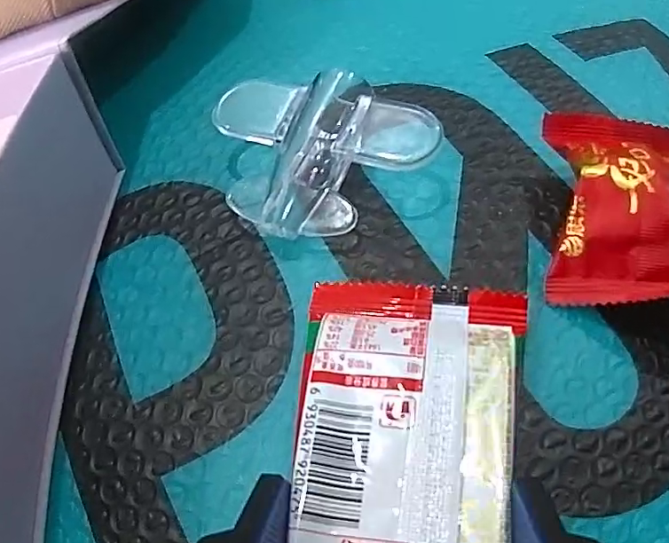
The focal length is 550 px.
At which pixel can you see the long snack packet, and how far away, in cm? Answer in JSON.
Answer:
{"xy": [393, 534], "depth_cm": 10.6}

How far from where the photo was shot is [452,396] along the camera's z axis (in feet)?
0.412

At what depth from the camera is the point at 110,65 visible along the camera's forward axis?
244 millimetres

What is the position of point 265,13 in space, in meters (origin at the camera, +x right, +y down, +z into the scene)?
(-0.037, -0.131, 0.254)

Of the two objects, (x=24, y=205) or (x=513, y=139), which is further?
(x=513, y=139)

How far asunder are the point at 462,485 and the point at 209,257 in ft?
0.338

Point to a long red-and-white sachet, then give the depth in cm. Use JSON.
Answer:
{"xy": [402, 481], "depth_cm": 11.4}

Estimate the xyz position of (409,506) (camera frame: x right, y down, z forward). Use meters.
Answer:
(0.016, 0.051, 0.110)

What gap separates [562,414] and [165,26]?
260 mm

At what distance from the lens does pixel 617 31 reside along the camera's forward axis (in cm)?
23.1

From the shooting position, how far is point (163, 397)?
0.143 metres

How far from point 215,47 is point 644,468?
241 millimetres

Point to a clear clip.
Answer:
(322, 161)

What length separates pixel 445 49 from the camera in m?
0.222

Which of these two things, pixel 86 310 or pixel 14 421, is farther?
pixel 86 310

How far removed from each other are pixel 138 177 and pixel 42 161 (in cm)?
5.3

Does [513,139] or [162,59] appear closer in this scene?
[513,139]

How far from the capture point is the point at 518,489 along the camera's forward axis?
104 mm

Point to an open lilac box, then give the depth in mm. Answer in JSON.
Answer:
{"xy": [3, 268], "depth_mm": 123}

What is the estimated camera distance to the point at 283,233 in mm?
163

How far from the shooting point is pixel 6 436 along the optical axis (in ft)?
0.380
